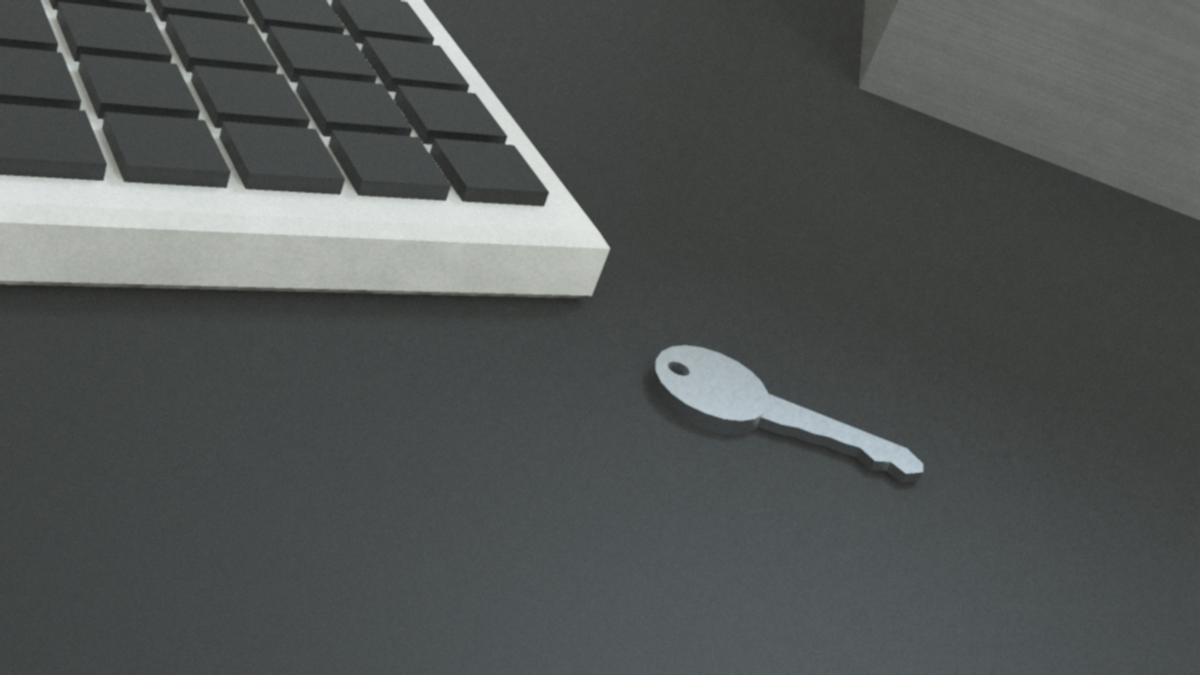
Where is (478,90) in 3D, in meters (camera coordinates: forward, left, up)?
(0.315, 0.024, 0.048)

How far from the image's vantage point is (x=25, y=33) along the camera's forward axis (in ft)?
0.877

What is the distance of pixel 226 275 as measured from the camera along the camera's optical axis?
252 mm

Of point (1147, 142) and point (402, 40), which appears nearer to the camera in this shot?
point (402, 40)

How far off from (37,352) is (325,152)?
0.061m

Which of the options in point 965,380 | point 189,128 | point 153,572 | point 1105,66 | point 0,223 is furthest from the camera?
point 1105,66

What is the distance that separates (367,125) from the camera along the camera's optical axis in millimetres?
281

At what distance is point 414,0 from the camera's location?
0.342m

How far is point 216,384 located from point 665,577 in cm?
7.0

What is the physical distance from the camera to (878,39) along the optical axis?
42.6 centimetres

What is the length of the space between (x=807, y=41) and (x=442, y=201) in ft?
0.663

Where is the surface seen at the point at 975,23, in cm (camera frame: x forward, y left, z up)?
(41.7, -9.6, 8.0)

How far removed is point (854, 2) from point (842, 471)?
25.6 centimetres

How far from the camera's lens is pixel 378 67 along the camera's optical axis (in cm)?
30.5

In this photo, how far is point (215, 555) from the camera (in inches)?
8.11

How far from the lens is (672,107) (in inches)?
14.85

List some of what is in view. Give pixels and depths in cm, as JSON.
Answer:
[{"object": "key", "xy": [748, 406], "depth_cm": 27.2}]

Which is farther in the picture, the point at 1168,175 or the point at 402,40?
the point at 1168,175
